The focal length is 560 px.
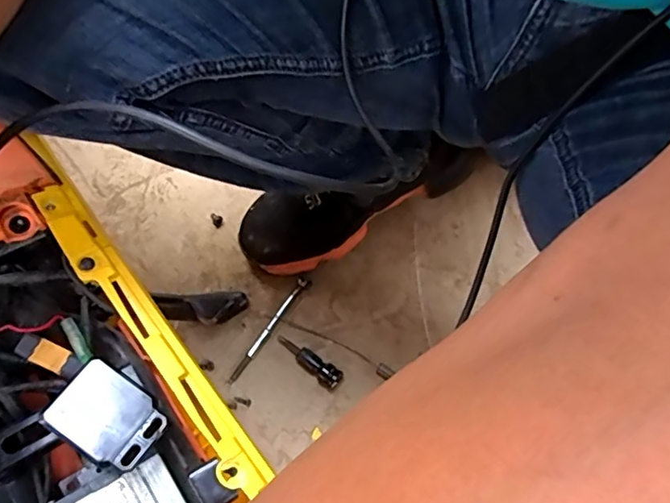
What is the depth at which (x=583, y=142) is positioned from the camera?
0.981 ft

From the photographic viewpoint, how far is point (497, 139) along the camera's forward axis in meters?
0.380

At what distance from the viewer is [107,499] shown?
0.974 feet

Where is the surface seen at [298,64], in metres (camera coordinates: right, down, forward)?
(-0.021, -0.102, 0.325)

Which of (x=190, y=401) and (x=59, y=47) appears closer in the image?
(x=59, y=47)

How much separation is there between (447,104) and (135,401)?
28.7cm

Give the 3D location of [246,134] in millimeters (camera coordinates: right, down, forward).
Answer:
(-59, -74, 375)

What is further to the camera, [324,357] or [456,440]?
[324,357]

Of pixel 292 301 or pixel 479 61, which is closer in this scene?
pixel 479 61

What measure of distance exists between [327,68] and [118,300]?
0.191 metres

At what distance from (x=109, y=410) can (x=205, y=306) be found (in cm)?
26.8

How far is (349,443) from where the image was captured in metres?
0.114

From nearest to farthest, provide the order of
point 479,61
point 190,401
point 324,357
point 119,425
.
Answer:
point 119,425 → point 190,401 → point 479,61 → point 324,357

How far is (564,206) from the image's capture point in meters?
0.287

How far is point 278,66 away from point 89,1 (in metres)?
0.100

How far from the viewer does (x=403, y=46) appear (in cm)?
35.9

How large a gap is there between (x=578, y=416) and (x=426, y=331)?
1.715 ft

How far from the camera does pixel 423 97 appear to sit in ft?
1.313

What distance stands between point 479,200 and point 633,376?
613 millimetres

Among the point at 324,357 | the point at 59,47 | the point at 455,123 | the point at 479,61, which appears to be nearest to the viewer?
the point at 59,47

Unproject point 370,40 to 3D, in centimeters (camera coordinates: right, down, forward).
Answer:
(2.0, -12.1, 34.4)

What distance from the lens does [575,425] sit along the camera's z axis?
0.076m

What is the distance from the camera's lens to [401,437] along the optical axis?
9.8 centimetres
